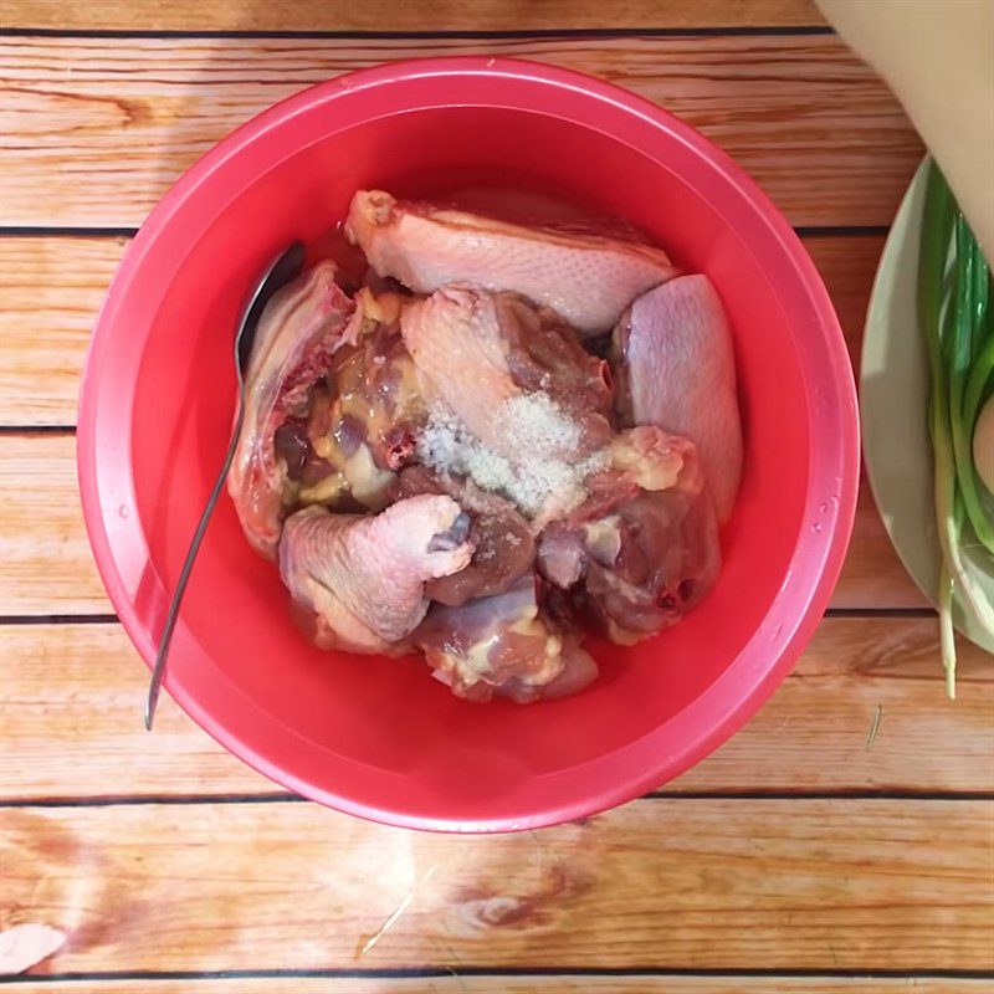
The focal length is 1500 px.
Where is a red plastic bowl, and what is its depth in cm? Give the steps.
Position in the image: (246, 599)
Edges: (252, 121), (662, 779)
Size in pixels = √((662 − 252)² + (779 − 121)²) = 775 px
Real size ≈ 28.2 cm
Distance from the camera = focal length × real size / size in pixels = 1500 × 28.2 / 775 = 54.6 cm
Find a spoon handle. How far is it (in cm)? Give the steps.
Position in the image: (188, 569)
Edges: (145, 726), (240, 383)
Size in pixels = √((240 − 145)² + (726 − 383)²) = 356 px
Real size ≈ 12.4 cm
Distance from the camera = focal length × real size / size in pixels = 1500 × 12.4 / 356 = 52.2 cm
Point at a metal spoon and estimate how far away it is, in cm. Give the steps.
Position in the image: (242, 357)
Edges: (145, 726), (295, 241)
Size in pixels = √((295 − 145)² + (726 − 241)²) = 508 px
Real size ≈ 19.5 cm
Distance from the camera = focal length × real size / size in pixels = 1500 × 19.5 / 508 = 57.6 cm
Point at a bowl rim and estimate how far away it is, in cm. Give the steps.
Position in the image: (754, 652)
Edges: (83, 416), (854, 503)
Size in pixels = √((854 − 83)² + (503 − 416)²) = 776 px
Real size ≈ 27.3 cm
Distance from the camera = focal length × real size / size in pixels = 1500 × 27.3 / 776 = 52.8 cm
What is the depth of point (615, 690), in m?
0.578
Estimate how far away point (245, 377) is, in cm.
57.5
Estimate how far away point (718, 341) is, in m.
0.571
